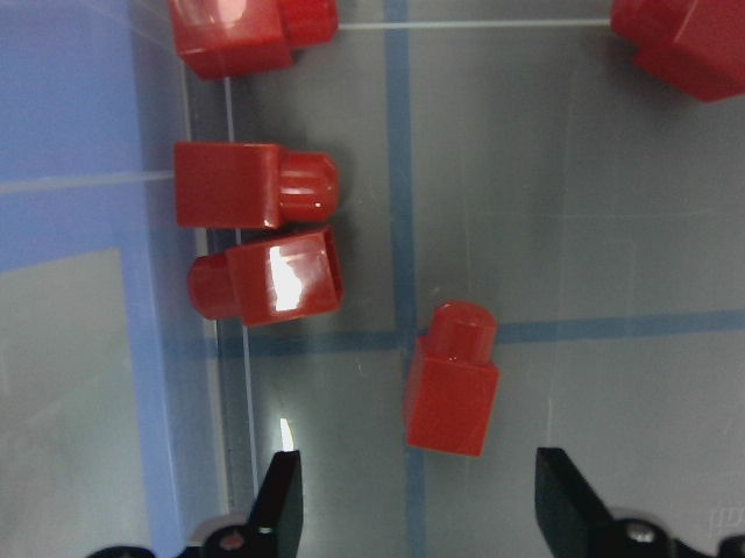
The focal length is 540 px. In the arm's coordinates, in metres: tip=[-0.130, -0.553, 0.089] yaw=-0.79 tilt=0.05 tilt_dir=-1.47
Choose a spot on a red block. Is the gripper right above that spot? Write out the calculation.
Red block: at (452, 378)
Spot straight below the gripper: (401, 400)
Error right in the image ≈ 0.019 m
Error up in the image ≈ 0.012 m
Image right, in the arm's axes = (cos(yaw), sin(yaw)) = (cos(-0.79), sin(-0.79)) = (0.704, -0.710)
Image up, in the arm's axes = (-sin(yaw), cos(yaw)) = (0.710, 0.704)
Move = error right × image right + error up × image up = 0.019 × (0.704, -0.710) + 0.012 × (0.710, 0.704) = (0.022, -0.005) m
Goal = tip + move = (-0.130, -0.553) + (0.022, -0.005) = (-0.108, -0.558) m
Distance to move = √(0.022² + (-0.005)²) = 0.023 m
Lined up (within 0.02 m)? 0.023 ≥ 0.02, so no
